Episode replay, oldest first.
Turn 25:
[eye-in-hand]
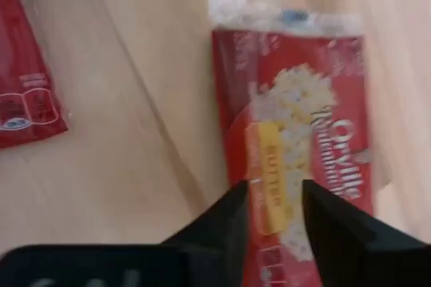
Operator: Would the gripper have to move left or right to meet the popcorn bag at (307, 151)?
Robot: right
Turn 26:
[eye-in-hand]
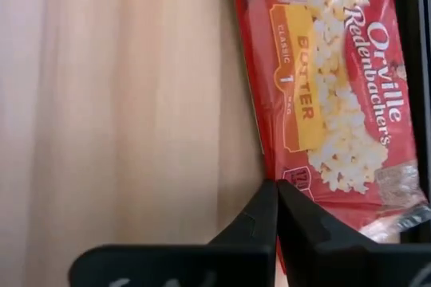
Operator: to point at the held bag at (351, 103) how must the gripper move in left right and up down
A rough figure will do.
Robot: 4 centimeters to the right / 3 centimeters up
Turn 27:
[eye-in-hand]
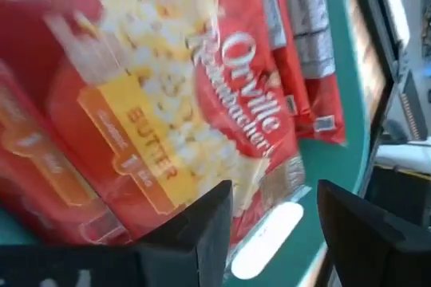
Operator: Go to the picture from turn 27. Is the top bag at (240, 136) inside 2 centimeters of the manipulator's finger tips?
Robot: no
